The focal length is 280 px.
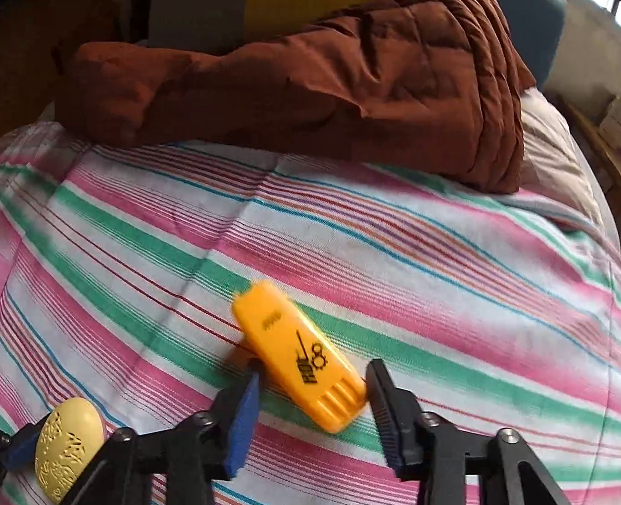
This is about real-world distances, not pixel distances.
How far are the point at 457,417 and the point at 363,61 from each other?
0.25 m

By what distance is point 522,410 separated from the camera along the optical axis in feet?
0.36

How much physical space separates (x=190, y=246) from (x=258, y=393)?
9.6 cm

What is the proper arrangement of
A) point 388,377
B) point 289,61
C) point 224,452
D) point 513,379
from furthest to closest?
point 289,61
point 513,379
point 388,377
point 224,452

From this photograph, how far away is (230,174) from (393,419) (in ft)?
0.57

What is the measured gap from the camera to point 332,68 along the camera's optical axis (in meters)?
0.17

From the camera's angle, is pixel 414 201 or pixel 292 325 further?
pixel 414 201

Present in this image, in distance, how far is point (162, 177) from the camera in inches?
7.24

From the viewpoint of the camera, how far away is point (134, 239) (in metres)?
0.16

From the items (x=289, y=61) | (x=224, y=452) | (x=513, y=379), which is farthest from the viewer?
(x=289, y=61)

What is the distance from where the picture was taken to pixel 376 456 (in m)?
0.10

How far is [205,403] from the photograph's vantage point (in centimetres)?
11.1

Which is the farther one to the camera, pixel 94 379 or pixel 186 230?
pixel 186 230

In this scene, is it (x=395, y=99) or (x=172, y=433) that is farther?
(x=395, y=99)

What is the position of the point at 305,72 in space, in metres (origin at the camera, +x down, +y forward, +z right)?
(-0.122, 0.160, -0.004)

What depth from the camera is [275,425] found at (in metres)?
0.11

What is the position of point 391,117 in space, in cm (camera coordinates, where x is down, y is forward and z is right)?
(-9.1, 16.5, 5.2)

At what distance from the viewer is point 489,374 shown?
0.400ft

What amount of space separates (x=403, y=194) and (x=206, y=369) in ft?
0.51

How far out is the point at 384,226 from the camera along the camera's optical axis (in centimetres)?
16.0

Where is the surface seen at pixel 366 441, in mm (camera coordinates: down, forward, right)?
(87, 106, 26)

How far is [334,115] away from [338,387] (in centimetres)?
15.8

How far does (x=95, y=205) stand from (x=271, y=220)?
14.8 centimetres
